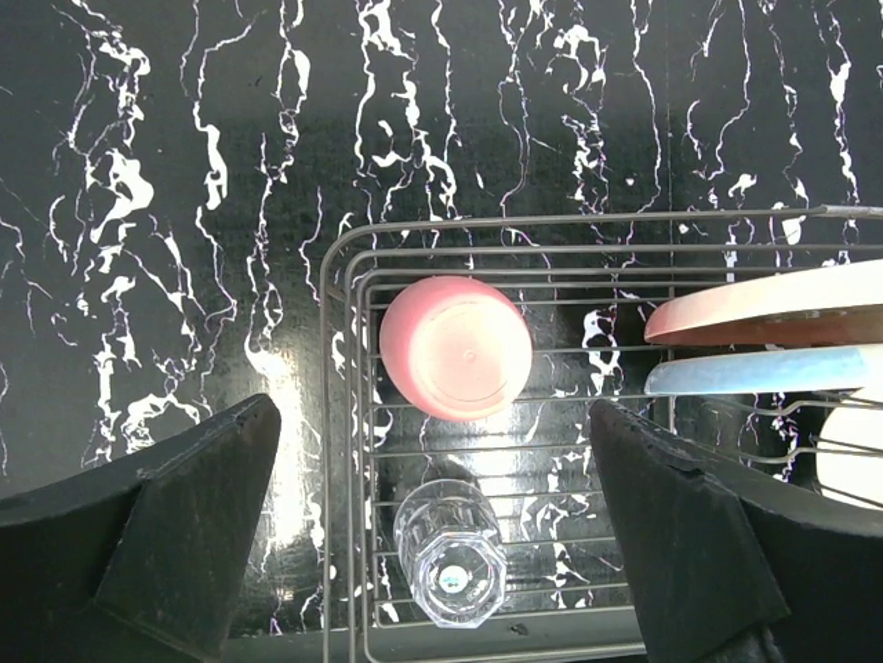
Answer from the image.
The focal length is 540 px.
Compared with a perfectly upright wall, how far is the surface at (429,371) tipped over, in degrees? 86
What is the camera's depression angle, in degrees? 85
